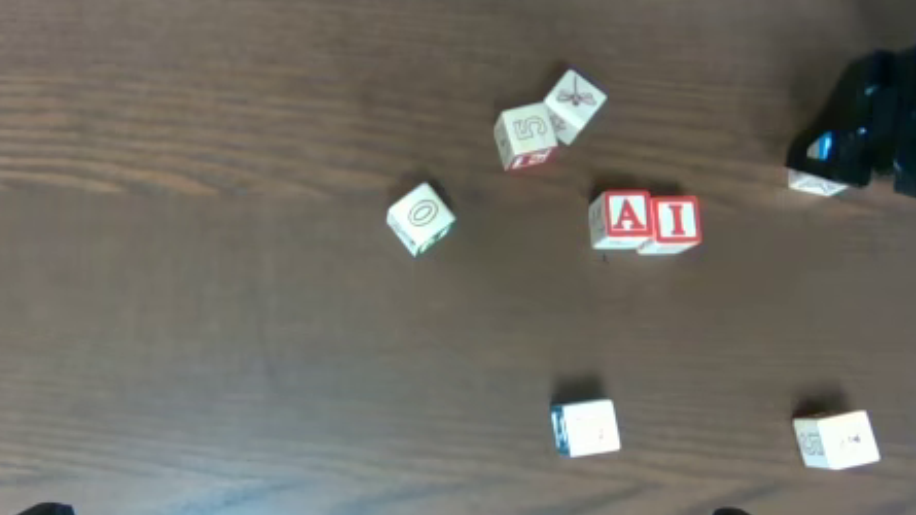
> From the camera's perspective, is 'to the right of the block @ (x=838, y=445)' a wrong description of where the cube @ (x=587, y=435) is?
yes
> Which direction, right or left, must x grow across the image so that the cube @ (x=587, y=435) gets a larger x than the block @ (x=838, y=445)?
left
